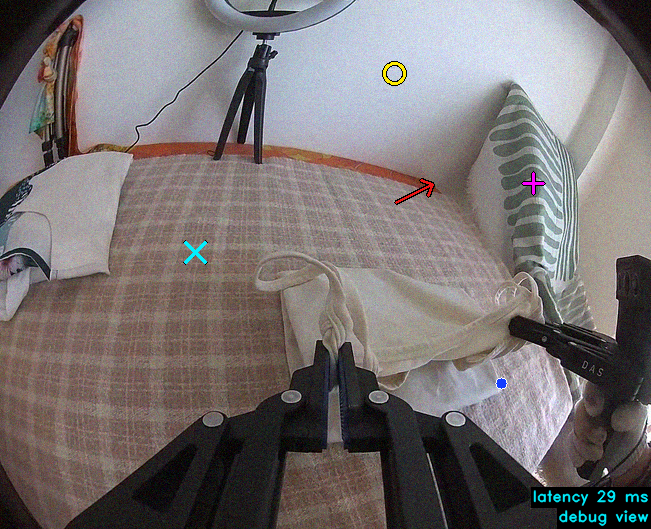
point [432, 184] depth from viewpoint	62.7 centimeters
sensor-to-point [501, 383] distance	22.7 centimeters
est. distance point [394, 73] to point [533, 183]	38.7 centimeters
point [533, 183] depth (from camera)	39.2 centimeters
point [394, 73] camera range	35.9 centimeters
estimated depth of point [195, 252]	21.6 centimeters
